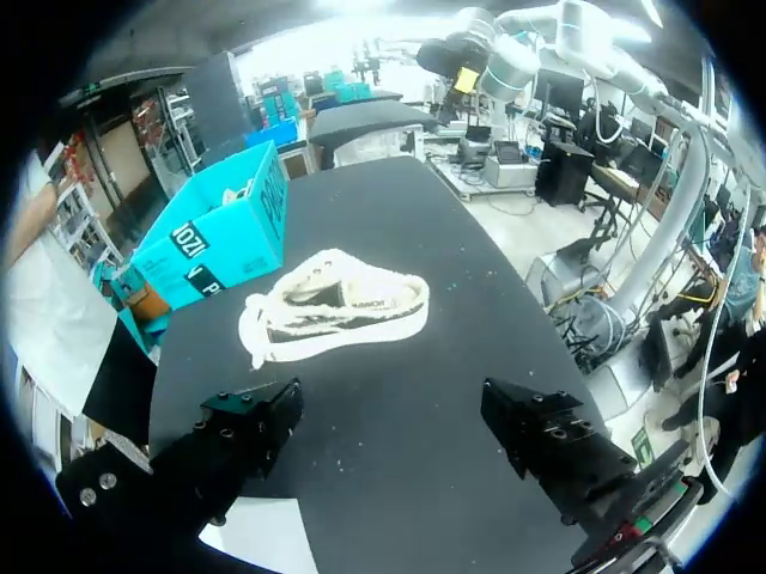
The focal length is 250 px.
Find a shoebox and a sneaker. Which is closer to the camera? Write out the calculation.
Shoebox: at (217, 238), depth ≈ 32.7 cm
Sneaker: at (317, 307), depth ≈ 24.4 cm
Comparison: 24.4 < 32.7
Closer to the camera: sneaker
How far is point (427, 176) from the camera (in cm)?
61.4
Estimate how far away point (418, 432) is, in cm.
24.9
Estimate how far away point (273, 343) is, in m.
0.283
